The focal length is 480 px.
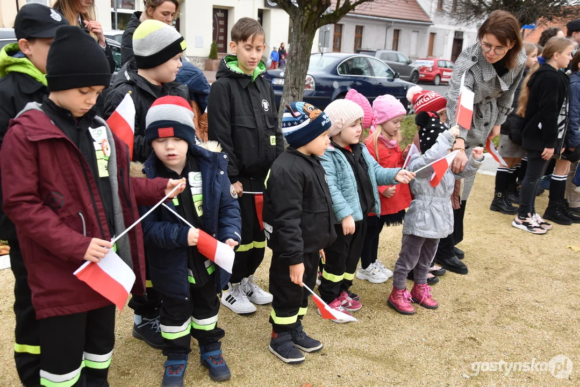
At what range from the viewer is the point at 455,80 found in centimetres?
410

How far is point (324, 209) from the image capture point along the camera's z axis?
2.96m

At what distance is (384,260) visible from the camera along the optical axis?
4.64 metres

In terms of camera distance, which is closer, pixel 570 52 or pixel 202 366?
pixel 202 366

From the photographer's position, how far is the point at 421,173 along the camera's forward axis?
357cm

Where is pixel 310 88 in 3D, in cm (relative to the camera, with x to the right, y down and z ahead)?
(47, -243, 1105)

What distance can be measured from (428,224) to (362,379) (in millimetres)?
1303

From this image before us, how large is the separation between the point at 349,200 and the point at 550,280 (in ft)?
7.57

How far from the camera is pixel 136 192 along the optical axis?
8.02ft

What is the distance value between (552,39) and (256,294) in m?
4.20

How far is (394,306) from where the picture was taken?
369cm

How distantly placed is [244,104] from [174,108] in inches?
33.3

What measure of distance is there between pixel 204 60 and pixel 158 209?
2452cm

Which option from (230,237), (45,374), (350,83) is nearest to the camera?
(45,374)

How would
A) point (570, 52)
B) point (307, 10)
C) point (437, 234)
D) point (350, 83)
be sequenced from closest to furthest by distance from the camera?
point (437, 234), point (570, 52), point (307, 10), point (350, 83)

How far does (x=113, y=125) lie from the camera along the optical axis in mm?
2662

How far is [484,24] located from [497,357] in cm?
259

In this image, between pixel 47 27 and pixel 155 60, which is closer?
pixel 47 27

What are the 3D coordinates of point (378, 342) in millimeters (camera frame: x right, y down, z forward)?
(597, 1007, 3242)

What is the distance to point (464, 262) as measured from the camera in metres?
4.65

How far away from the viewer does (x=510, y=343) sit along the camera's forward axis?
3.29m

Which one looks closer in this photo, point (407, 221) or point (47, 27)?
point (47, 27)

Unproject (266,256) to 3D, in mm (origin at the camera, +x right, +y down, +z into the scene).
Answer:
(-227, 600, 4590)
